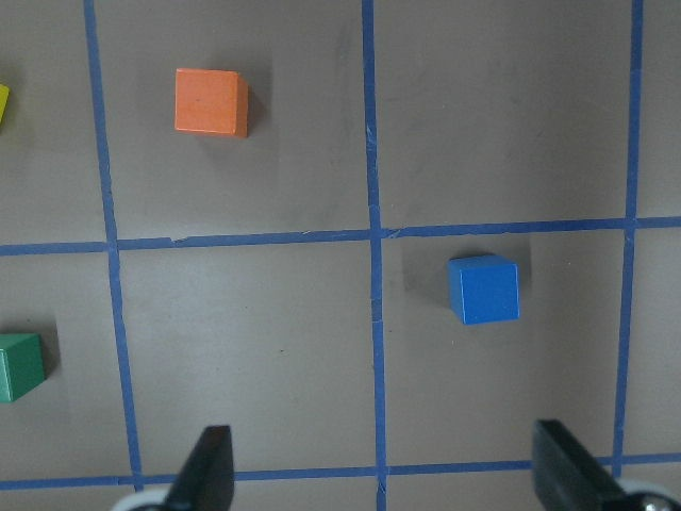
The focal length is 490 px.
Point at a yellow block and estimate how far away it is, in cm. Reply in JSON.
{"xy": [3, 89], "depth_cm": 43.0}
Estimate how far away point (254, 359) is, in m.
0.48
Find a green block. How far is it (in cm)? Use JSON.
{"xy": [22, 373], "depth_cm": 44.6}
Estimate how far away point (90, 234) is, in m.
0.46
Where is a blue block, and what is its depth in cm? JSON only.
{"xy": [483, 282], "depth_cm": 41.5}
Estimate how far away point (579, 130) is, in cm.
44.6
